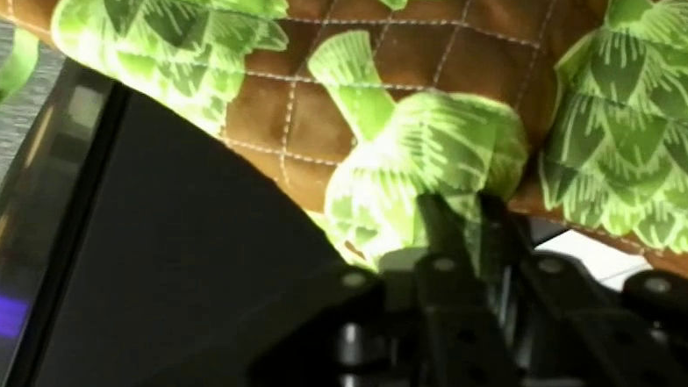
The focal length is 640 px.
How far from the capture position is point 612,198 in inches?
6.84

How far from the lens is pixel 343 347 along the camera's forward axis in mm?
117

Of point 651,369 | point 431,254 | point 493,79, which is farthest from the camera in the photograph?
point 493,79

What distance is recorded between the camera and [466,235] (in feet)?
0.503

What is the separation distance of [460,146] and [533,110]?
2.4 centimetres

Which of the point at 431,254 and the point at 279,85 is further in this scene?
the point at 279,85

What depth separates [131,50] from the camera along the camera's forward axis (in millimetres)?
191

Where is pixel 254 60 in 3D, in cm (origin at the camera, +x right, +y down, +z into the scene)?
(-2.6, -3.8, 18.4)

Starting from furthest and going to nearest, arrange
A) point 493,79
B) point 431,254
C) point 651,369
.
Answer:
point 493,79 > point 431,254 > point 651,369

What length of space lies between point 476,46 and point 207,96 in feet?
0.253

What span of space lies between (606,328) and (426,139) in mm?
78

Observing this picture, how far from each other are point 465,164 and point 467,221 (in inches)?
0.62

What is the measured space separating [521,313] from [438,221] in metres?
0.031

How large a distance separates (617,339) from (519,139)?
0.079 meters

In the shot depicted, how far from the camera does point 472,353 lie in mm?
95

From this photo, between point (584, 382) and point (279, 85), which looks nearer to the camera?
point (584, 382)

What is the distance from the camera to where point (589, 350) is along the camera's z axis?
0.097 metres

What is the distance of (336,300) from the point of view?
11.4 cm

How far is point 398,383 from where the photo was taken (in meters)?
0.127

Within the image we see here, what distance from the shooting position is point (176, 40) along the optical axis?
18.9cm

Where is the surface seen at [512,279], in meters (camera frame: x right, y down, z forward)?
(0.035, 0.018, 0.136)

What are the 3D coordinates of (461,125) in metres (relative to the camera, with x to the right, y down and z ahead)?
(0.030, -0.018, 0.167)

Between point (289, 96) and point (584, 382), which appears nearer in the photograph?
point (584, 382)
